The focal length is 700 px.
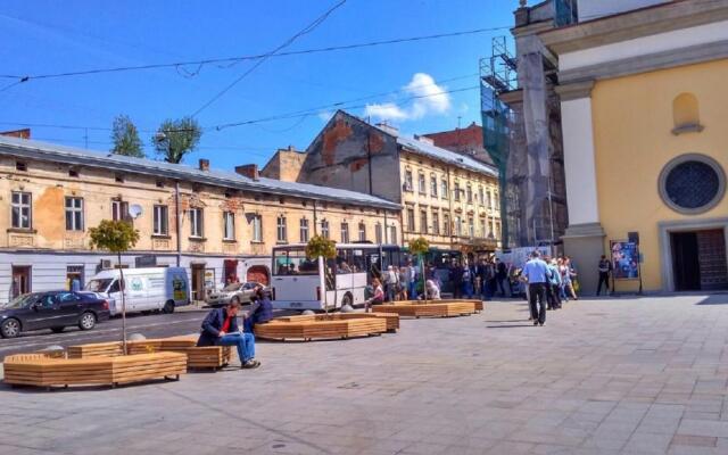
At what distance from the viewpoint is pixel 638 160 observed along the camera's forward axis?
29.1 meters

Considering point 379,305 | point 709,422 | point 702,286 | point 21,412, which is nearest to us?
point 709,422

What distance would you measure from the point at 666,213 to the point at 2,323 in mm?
24858

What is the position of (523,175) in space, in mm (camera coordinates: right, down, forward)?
(8889, -2879, 38875)

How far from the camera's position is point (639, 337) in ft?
44.2

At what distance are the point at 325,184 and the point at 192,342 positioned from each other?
150ft

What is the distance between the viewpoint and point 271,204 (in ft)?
149

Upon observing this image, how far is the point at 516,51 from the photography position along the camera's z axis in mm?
40281

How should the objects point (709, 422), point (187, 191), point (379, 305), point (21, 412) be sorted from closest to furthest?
1. point (709, 422)
2. point (21, 412)
3. point (379, 305)
4. point (187, 191)

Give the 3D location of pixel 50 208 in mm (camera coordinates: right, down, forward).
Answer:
(-14572, -873, 32500)

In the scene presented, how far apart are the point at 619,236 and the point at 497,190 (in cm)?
4147

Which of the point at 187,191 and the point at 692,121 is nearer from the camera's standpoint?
the point at 692,121

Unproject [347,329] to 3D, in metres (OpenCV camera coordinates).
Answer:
(-0.37, 2.28, 15.63)

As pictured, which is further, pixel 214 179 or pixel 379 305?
pixel 214 179

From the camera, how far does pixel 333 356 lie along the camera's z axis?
42.5 feet

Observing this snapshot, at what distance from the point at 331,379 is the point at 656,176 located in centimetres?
2267

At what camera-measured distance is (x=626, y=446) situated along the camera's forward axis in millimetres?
5961

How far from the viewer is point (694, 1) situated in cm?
2791

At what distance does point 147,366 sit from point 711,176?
973 inches

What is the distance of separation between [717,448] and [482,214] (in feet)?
204

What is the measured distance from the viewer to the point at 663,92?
28.8 meters

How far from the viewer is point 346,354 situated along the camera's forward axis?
1320 centimetres

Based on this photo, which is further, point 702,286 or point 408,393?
point 702,286
